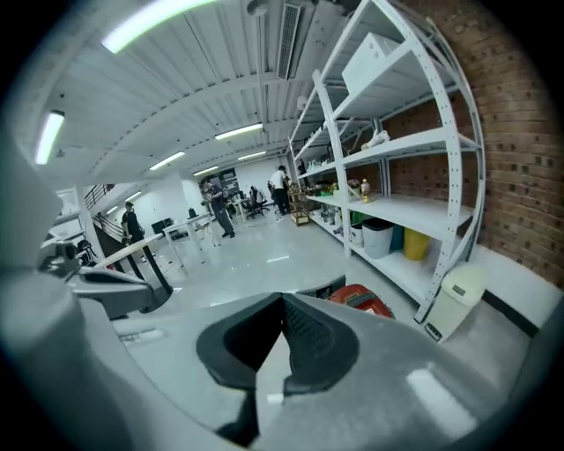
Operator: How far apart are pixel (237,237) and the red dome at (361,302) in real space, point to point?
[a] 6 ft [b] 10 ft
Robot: b
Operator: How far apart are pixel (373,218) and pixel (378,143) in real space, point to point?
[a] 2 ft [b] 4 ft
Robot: a
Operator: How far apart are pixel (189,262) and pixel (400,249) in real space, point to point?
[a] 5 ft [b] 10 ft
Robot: b
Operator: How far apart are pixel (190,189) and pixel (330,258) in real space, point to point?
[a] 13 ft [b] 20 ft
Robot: b
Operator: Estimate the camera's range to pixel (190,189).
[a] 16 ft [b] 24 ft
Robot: a
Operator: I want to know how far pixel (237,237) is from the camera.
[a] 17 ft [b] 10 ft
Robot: b
